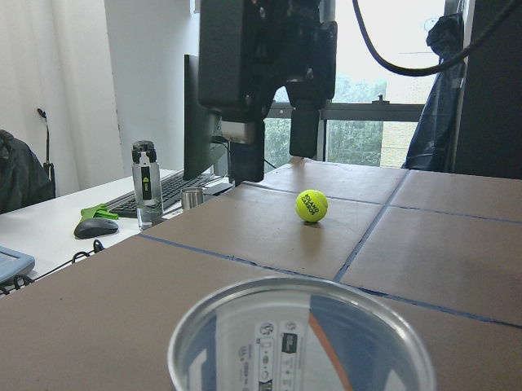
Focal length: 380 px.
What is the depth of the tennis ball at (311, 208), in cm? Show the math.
Real size ~ 6.8 cm
Endpoints: (311, 189), (311, 221)
Apparent size = 221 - 189 = 32 px
Depth = focal length * real size / apparent size = 380 * 6.8 / 32 = 80.8 cm
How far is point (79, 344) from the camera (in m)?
0.43
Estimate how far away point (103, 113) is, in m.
2.23
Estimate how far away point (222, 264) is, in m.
0.62
